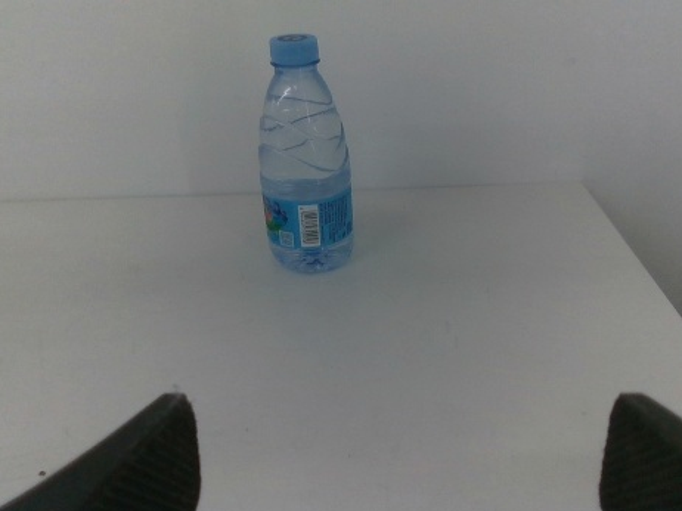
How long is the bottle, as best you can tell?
166 mm
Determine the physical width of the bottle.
61 mm
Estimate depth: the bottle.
460 mm
